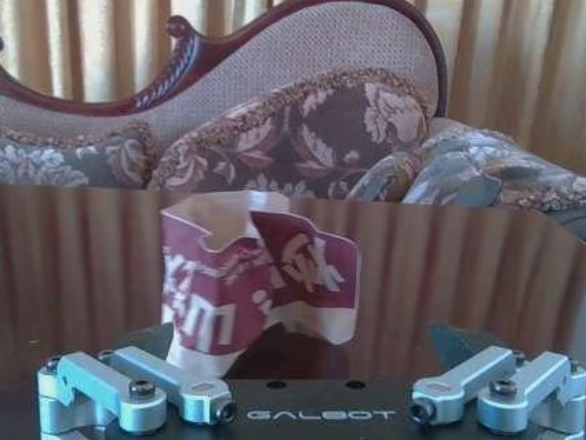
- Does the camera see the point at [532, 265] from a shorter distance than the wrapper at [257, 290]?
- No.
